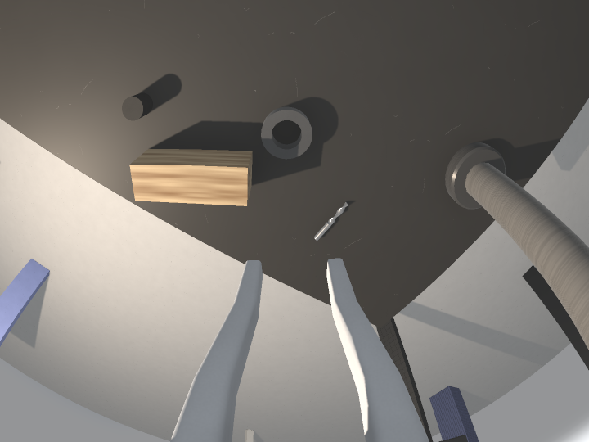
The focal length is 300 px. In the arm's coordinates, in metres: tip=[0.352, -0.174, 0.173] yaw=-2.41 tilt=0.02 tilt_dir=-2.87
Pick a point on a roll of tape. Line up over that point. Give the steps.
Roll of tape: pixel (281, 147)
Spot straight below the gripper: (287, 133)
Offset right in the image ≈ -0.006 m
Offset up in the image ≈ -0.011 m
Image right, in the arm's axes = (cos(yaw), sin(yaw)) = (cos(-2.41), sin(-2.41)) = (-0.744, -0.668)
Image up, in the arm's axes = (-sin(yaw), cos(yaw)) = (0.668, -0.744)
Move = offset right * image right + offset up * image up = -0.006 * (-0.744, -0.668) + (-0.011) * (0.668, -0.744) = (-0.003, 0.012) m
Goal = tip + move = (0.352, -0.174) + (-0.003, 0.012) = (0.349, -0.162) m
Distance to move = sqrt((-0.003)^2 + 0.012^2) = 0.012 m
Lined up already (within 0.02 m)? 0.012 < 0.02, so yes
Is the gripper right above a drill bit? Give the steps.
Drill bit: pixel (330, 223)
Spot straight below the gripper: (287, 133)
Offset right in the image ≈ 0.052 m
Offset up in the image ≈ -0.115 m
Image right, in the arm's axes = (cos(yaw), sin(yaw)) = (cos(-2.41), sin(-2.41)) = (-0.744, -0.668)
Image up, in the arm's axes = (-sin(yaw), cos(yaw)) = (0.668, -0.744)
Move = offset right * image right + offset up * image up = 0.052 * (-0.744, -0.668) + (-0.115) * (0.668, -0.744) = (-0.116, 0.051) m
Goal = tip + move = (0.352, -0.174) + (-0.116, 0.051) = (0.236, -0.123) m
Distance to move = sqrt((-0.116)^2 + 0.051^2) = 0.127 m
Lined up (within 0.02 m)? 0.127 >= 0.02, so no
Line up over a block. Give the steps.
Block: pixel (193, 176)
Spot straight below the gripper: (287, 133)
Offset right in the image ≈ -0.096 m
Offset up in the image ≈ -0.026 m
Image right, in the arm's axes = (cos(yaw), sin(yaw)) = (cos(-2.41), sin(-2.41)) = (-0.744, -0.668)
Image up, in the arm's axes = (-sin(yaw), cos(yaw)) = (0.668, -0.744)
Move = offset right * image right + offset up * image up = -0.096 * (-0.744, -0.668) + (-0.026) * (0.668, -0.744) = (0.054, 0.083) m
Goal = tip + move = (0.352, -0.174) + (0.054, 0.083) = (0.406, -0.091) m
Distance to move = sqrt(0.054^2 + 0.083^2) = 0.099 m
Lined up already (within 0.02 m)? 0.099 >= 0.02, so no
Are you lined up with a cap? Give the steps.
Cap: pixel (137, 106)
Spot straight below the gripper: (287, 133)
Offset right in the image ≈ -0.158 m
Offset up in the image ≈ 0.049 m
Image right, in the arm's axes = (cos(yaw), sin(yaw)) = (cos(-2.41), sin(-2.41)) = (-0.744, -0.668)
Image up, in the arm's axes = (-sin(yaw), cos(yaw)) = (0.668, -0.744)
Move = offset right * image right + offset up * image up = -0.158 * (-0.744, -0.668) + 0.049 * (0.668, -0.744) = (0.150, 0.069) m
Goal = tip + move = (0.352, -0.174) + (0.150, 0.069) = (0.502, -0.105) m
Distance to move = sqrt(0.150^2 + 0.069^2) = 0.165 m
Lined up (within 0.02 m)? 0.165 >= 0.02, so no
